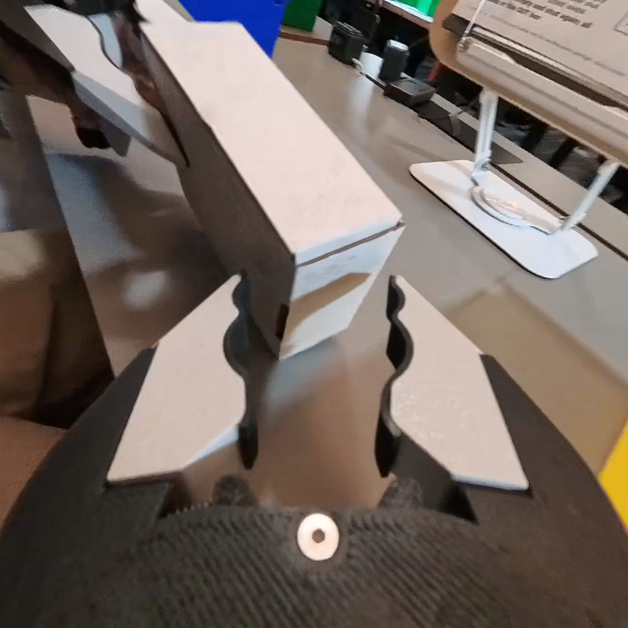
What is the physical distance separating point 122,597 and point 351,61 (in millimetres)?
903

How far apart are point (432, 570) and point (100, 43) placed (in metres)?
0.260

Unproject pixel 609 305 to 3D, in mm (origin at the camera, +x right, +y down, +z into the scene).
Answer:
(315, -11, 352)

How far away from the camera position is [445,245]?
0.346m

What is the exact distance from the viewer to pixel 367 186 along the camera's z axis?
132mm

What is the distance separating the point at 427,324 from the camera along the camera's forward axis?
0.331ft

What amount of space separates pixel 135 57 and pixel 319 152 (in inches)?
7.52

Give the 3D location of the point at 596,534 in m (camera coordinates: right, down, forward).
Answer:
(0.045, 0.035, 0.054)

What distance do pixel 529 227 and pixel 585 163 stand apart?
157.25 inches

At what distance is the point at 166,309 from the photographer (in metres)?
0.213

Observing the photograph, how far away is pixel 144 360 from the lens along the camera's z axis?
0.290 feet

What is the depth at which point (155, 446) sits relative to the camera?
0.222 feet

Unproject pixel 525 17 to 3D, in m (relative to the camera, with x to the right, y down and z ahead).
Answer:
(0.191, -0.269, 0.292)

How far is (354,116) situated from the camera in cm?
52.3

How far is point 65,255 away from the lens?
334 mm

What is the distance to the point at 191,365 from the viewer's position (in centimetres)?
8.7

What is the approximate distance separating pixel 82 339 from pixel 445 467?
334 mm
